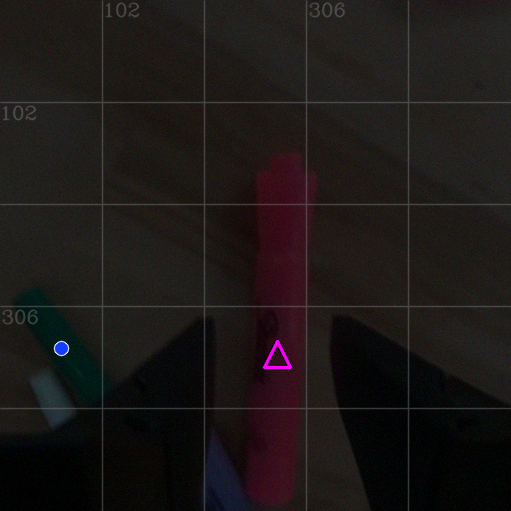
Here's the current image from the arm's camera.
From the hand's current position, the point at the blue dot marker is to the left.
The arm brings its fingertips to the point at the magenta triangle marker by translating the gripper 0 centimetres right, 3 centimetres down and 3 centimetres forward.
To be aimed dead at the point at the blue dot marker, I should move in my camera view down.
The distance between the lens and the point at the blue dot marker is 15 centimetres.
